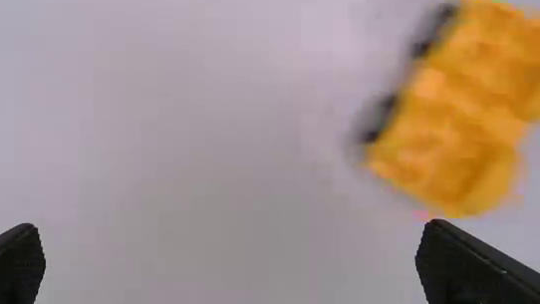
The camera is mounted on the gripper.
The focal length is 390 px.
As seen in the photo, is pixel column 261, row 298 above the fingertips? no
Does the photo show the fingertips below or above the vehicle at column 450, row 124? below
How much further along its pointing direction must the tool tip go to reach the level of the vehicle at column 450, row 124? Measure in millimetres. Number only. 80
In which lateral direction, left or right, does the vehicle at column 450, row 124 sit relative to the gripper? right
